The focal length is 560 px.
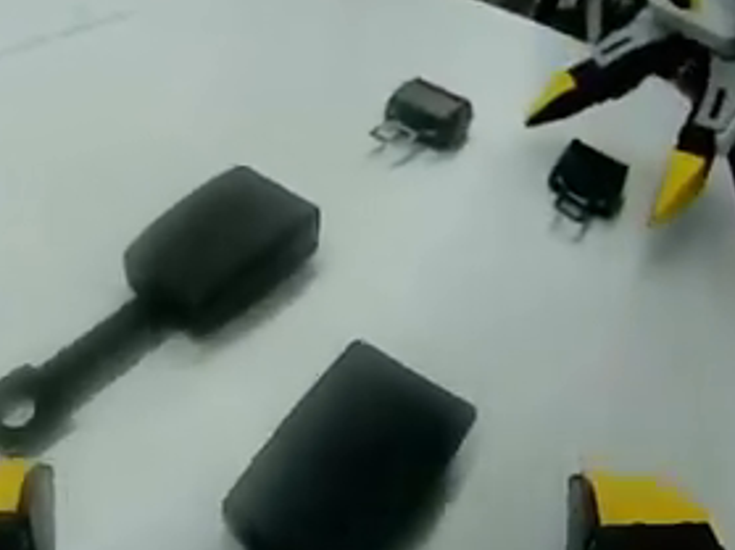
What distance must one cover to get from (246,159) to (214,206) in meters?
0.09

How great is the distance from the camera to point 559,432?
20.9 cm

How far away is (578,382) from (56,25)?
0.49m

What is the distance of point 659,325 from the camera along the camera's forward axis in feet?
0.89

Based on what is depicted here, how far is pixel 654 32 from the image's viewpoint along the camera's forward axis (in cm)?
33.3

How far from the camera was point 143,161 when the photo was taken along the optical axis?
28.1 cm

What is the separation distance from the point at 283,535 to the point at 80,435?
7.8 cm

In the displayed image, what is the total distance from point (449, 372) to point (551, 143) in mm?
258

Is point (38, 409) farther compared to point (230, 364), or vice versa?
point (230, 364)

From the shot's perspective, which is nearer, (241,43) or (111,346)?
(111,346)

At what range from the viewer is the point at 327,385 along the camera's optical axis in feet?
0.56

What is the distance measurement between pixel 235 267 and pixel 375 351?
63 millimetres

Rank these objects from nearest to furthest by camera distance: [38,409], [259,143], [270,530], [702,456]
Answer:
[270,530], [38,409], [702,456], [259,143]

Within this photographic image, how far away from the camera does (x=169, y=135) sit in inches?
12.01

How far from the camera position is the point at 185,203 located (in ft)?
0.72

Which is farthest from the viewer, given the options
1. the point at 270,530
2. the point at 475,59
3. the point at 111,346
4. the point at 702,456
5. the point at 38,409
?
the point at 475,59

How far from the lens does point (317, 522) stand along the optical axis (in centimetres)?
14.1

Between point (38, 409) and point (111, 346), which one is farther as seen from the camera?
point (111, 346)

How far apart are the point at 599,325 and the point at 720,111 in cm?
16.6

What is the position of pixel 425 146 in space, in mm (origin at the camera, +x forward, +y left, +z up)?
(359, -39, 84)

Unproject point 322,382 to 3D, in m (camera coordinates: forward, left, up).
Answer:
(0.170, 0.013, -0.033)

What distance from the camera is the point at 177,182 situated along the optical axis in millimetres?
274

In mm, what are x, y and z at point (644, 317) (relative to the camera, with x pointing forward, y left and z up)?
(274, -148, -25)
